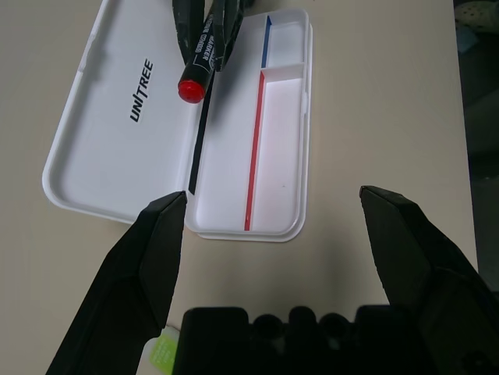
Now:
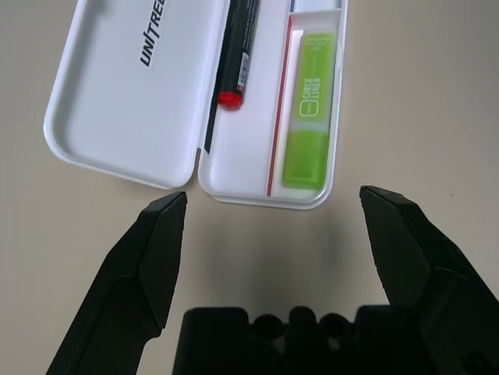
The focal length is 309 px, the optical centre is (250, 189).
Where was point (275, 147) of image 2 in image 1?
[253, 186]
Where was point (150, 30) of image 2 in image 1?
[138, 91]
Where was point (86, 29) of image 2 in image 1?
[82, 95]
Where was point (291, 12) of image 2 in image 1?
[263, 68]
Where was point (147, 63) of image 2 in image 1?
[136, 119]
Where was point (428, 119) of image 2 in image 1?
[387, 154]
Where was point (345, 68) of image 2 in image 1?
[312, 113]
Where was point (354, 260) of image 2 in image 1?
[328, 287]
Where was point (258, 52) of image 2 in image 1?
[235, 104]
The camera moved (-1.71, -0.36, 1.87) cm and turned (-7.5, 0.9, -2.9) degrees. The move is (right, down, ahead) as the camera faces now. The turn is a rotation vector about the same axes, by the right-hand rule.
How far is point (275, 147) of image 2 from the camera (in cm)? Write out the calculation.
Match in image 1: (253, 186)
Lens distortion: small
With the camera's turn undone = (253, 186) rotated by (7.5, -0.9, 2.9) degrees = (249, 145)
Disparity in x = 249 - 275 = -26 px
Pixels from centre = 249 - 250 = -1 px
Depth = (focal length × move right - pixels from centre × move ahead) / disparity = (309 × (-1.71) - (-1) × 1.87) / (-26) = (-528.39 - (-1.87)) / (-26) = -526.52 / (-26) = 20.3 cm
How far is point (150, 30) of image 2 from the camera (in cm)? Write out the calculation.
Match in image 1: (138, 91)
Lens distortion: small
With the camera's turn undone = (138, 91) rotated by (7.5, -0.9, 2.9) degrees = (133, 37)
Disparity in x = 133 - 150 = -17 px
Pixels from centre = 133 - 250 = -117 px
Depth = (focal length × move right - pixels from centre × move ahead) / disparity = (309 × (-1.71) - (-117) × 1.87) / (-17) = (-528.39 - (-218.79)) / (-17) = -309.6 / (-17) = 18.2 cm
